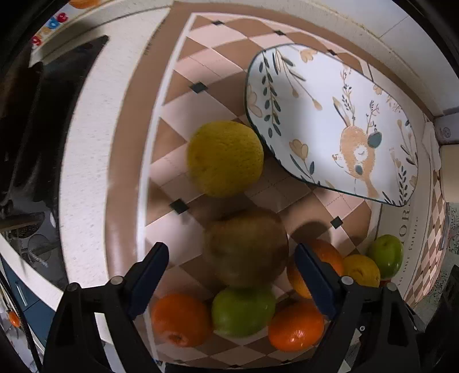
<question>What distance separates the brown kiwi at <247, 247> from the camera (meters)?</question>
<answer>0.109 m</answer>
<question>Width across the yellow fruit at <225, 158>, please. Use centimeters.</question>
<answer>5.3 cm</answer>
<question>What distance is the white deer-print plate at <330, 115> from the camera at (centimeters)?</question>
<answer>15.6 cm</answer>
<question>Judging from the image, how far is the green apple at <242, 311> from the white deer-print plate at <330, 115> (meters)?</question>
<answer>0.210 m</answer>
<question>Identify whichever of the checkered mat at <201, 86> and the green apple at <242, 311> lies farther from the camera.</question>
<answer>the checkered mat</answer>
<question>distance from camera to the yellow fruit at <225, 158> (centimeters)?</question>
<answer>10.6 cm</answer>
